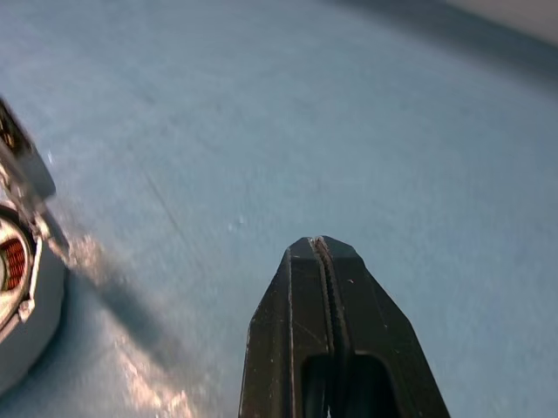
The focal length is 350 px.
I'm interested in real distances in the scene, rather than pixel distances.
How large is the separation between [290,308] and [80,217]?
0.170 m

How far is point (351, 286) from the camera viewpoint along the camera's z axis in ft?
0.235

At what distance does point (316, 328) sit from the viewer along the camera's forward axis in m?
0.064

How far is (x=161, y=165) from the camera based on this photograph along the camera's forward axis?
22.0 centimetres

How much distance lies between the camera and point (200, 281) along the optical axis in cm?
17.1

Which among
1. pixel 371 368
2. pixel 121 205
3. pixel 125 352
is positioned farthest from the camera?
pixel 121 205

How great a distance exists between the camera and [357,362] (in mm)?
60

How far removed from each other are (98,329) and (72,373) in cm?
1.9

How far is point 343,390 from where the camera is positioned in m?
0.063

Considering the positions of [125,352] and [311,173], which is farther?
[311,173]

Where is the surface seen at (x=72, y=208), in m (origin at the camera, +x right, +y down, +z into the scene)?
(-0.117, -0.001, 0.198)

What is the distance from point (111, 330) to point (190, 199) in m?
0.081

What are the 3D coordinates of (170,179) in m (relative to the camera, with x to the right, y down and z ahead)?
(-0.063, -0.019, 0.211)

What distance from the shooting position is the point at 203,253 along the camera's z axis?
18.1 cm

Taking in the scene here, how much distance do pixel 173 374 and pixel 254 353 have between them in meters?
0.100

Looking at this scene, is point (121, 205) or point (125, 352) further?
point (121, 205)

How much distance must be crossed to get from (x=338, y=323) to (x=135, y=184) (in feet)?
0.581

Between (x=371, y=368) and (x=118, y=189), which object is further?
(x=118, y=189)

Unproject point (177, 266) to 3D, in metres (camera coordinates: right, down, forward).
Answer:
(-0.049, 0.029, 0.175)

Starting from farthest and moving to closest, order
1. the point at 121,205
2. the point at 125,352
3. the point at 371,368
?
the point at 121,205
the point at 125,352
the point at 371,368

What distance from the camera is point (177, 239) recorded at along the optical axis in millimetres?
186

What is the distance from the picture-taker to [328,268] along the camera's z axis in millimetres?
77
